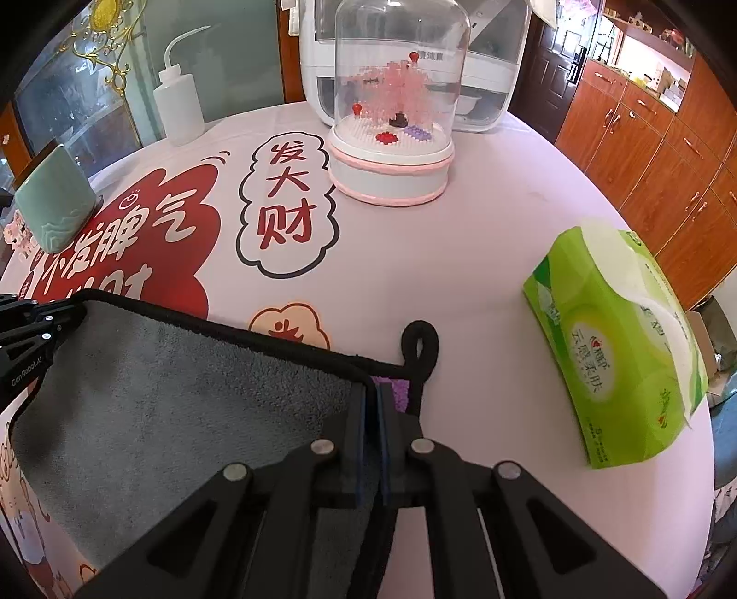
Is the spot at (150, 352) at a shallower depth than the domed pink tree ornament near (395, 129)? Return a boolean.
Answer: true
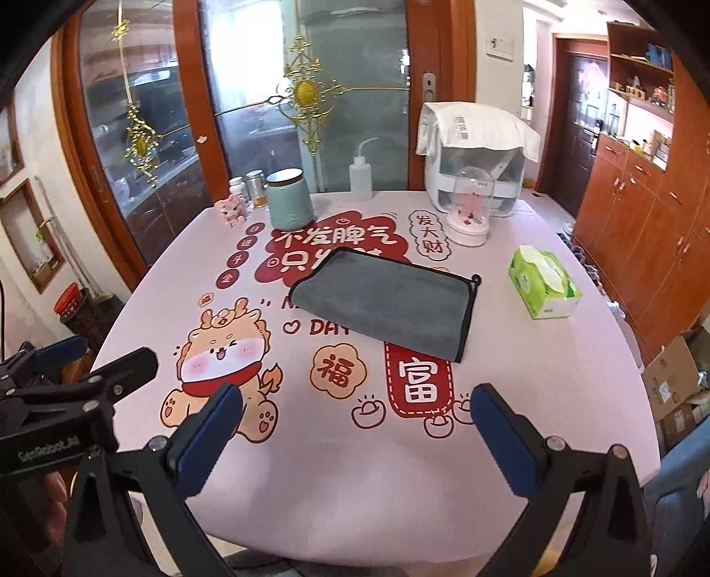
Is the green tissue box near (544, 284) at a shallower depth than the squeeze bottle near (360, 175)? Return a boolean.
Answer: true
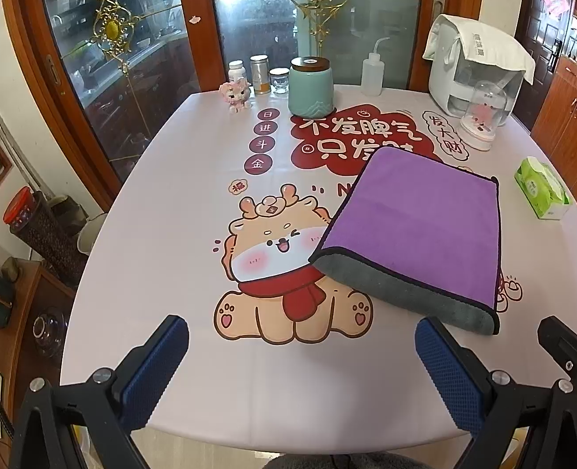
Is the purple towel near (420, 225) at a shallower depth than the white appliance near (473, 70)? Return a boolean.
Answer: true
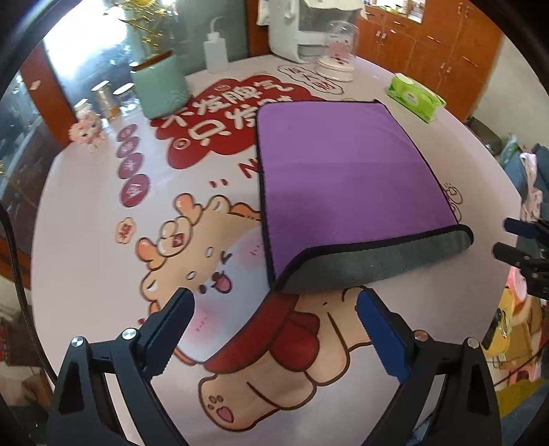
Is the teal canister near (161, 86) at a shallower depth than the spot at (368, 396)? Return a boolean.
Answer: false
